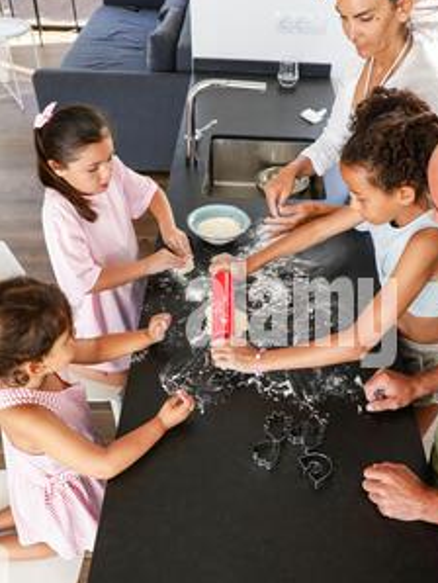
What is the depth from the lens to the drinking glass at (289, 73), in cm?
298.6
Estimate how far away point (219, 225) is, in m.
1.895
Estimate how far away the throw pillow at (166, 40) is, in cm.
328.7
